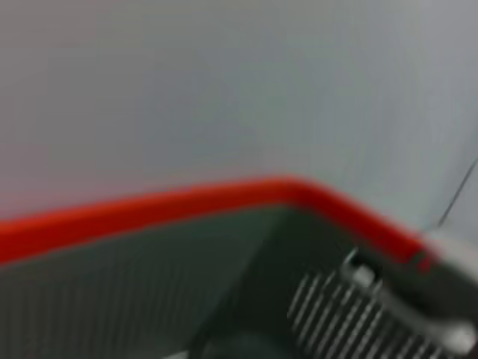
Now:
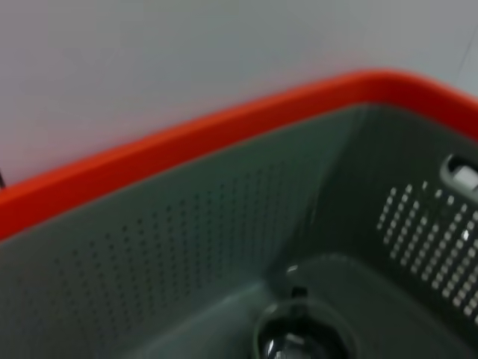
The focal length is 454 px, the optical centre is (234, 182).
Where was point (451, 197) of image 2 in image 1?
[349, 291]
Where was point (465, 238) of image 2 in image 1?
[359, 328]
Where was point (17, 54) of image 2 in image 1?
[33, 117]
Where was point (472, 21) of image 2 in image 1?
[367, 156]
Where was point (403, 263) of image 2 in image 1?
[307, 350]
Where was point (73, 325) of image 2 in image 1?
out of view
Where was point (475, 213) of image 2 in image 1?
[367, 306]
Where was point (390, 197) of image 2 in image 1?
[300, 288]
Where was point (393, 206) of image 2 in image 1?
[302, 297]
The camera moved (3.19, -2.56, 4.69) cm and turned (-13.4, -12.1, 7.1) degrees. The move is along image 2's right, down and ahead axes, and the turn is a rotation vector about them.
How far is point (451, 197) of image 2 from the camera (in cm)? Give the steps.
In image 1: (349, 291)
Lens distortion: small
Corrected for the turn = (349, 291) rotated by (13.4, 12.1, -7.1) degrees = (461, 165)
Disparity in y = 165 - 197 = -32 px
Pixels from centre = 165 - 182 = -17 px
Depth = (focal length * move down - pixels from centre * move ahead) / disparity = (454 * (-2.56) - (-17) * 4.69) / (-32) = (-1162.24 - (-79.73)) / (-32) = -1082.51 / (-32) = 33.8 cm
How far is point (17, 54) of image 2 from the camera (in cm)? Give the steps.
In image 1: (33, 117)
Lens distortion: small
Corrected for the turn = (33, 117) rotated by (13.4, 12.1, -7.1) degrees = (119, 31)
Disparity in x = 119 - 17 = 102 px
Pixels from centre = 119 - 234 = -115 px
Depth = (focal length * move right - pixels from centre * move ahead) / disparity = (454 * 3.19 - (-115) * 4.69) / 102 = (1448.26 - (-539.35)) / 102 = 1987.61 / 102 = 19.5 cm
